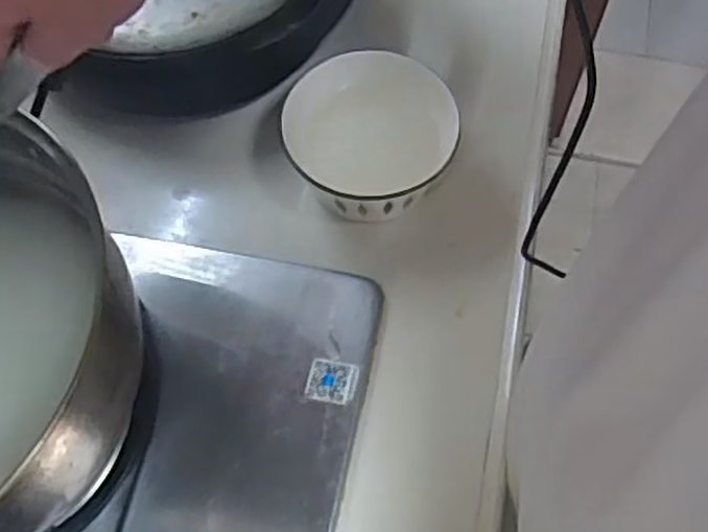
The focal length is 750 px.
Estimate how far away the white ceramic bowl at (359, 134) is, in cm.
57.3
